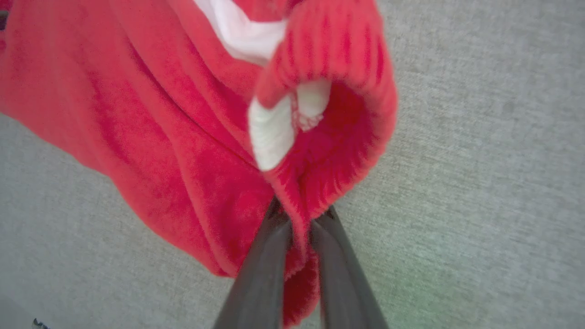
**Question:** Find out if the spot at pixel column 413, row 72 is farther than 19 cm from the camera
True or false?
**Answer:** False.

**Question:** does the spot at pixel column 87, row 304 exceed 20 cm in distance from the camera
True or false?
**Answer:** False.

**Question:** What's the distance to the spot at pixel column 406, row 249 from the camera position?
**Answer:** Approximately 8.9 cm.

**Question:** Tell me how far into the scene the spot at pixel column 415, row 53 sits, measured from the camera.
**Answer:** Approximately 9.2 cm.

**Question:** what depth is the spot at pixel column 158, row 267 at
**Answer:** Approximately 11.5 cm.

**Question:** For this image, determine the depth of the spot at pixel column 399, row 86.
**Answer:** Approximately 9.2 cm.

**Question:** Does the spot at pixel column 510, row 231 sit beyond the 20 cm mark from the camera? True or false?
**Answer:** False.

